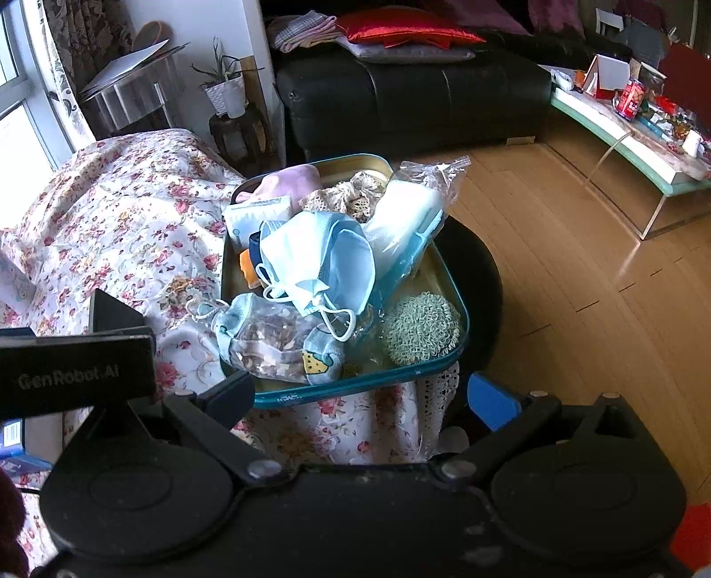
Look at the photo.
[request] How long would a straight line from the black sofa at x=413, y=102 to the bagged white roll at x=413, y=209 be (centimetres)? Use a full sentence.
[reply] From the black sofa at x=413, y=102 to the bagged white roll at x=413, y=209 it is 81.0 cm.
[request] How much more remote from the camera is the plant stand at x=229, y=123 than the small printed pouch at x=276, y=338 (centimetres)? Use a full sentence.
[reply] The additional distance from the camera to the plant stand at x=229, y=123, beyond the small printed pouch at x=276, y=338, is 71.1 cm.
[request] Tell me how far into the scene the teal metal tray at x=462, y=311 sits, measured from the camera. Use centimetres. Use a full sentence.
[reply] The distance between the lens and the teal metal tray at x=462, y=311 is 25.0 cm.
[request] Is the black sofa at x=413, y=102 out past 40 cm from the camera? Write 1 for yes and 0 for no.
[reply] 1
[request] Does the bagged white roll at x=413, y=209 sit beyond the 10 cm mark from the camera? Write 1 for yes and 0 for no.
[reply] 1
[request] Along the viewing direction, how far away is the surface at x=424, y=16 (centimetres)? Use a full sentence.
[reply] The surface at x=424, y=16 appears at a camera distance of 78.1 cm.
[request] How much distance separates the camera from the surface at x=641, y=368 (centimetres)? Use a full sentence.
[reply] The depth of the surface at x=641, y=368 is 55.6 cm.
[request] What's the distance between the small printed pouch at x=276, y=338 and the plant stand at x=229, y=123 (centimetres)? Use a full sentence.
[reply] The distance separating the small printed pouch at x=276, y=338 and the plant stand at x=229, y=123 is roughly 99.4 cm.
